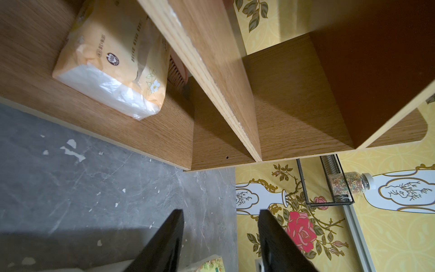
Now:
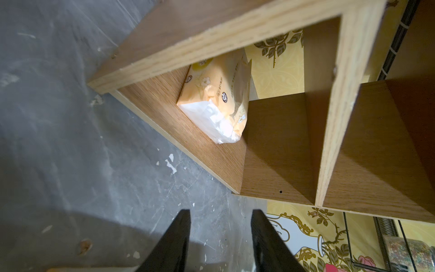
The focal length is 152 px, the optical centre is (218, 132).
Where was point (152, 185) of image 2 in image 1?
[40, 179]
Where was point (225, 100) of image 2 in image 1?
[114, 63]
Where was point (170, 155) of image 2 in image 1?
[70, 141]
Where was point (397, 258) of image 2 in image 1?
[339, 190]
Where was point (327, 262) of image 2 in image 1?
[291, 210]
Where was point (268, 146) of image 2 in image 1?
[213, 116]
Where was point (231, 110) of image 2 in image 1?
[132, 75]
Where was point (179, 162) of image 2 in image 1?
[88, 147]
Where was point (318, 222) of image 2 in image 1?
[281, 179]
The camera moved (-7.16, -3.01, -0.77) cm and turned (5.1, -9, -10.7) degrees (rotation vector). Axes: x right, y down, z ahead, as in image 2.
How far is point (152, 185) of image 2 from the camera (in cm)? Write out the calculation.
In image 1: (40, 179)
Lens distortion: small
Corrected for the turn = (40, 179) rotated by (-5.1, 9, 10.7) degrees = (80, 158)
Parallax in x = 80 − 152 = -72 px
Pixels from centre = 80 − 218 = -138 px
Depth = (focal length × move right − pixels from centre × move ahead) / parallax = (152 × (-7.16) − (-138) × (-0.77)) / (-72) = (-1088.32 − 106.26) / (-72) = -1194.58 / (-72) = 16.6 cm
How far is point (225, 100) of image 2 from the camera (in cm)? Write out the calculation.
In image 1: (114, 63)
Lens distortion: small
Corrected for the turn = (114, 63) rotated by (-5.1, 9, 10.7) degrees = (160, 70)
Parallax in x = 160 − 225 = -65 px
Pixels from centre = 160 − 218 = -58 px
Depth = (focal length × move right − pixels from centre × move ahead) / parallax = (152 × (-7.16) − (-58) × (-0.77)) / (-65) = (-1088.32 − 44.66) / (-65) = -1132.98 / (-65) = 17.4 cm
